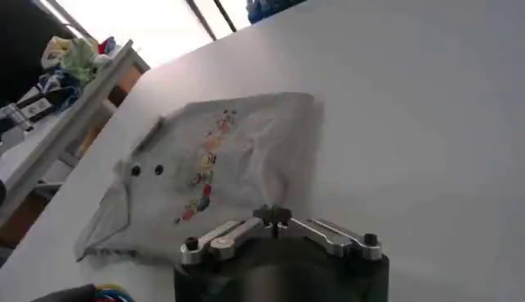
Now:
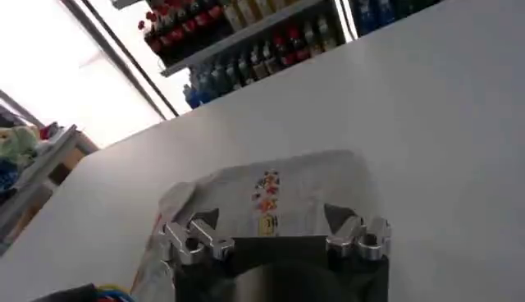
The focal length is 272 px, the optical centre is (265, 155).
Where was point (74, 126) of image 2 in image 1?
[130, 42]
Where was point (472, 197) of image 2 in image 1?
out of view
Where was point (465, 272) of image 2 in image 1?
out of view
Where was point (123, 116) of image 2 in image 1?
[176, 37]
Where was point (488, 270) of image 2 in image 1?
out of view
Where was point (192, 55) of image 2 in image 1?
out of view
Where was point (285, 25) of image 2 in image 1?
out of view
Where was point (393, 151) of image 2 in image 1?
out of view
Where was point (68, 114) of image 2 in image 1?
[122, 34]
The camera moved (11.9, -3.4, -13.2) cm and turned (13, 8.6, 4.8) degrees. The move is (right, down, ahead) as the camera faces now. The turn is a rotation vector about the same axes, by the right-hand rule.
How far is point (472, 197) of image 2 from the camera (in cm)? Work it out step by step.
Match in image 1: out of view, so can't triangulate
Depth: about 24.0 cm
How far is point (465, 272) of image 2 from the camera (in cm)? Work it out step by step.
Match in image 1: out of view, so can't triangulate
Depth: about 20.6 cm
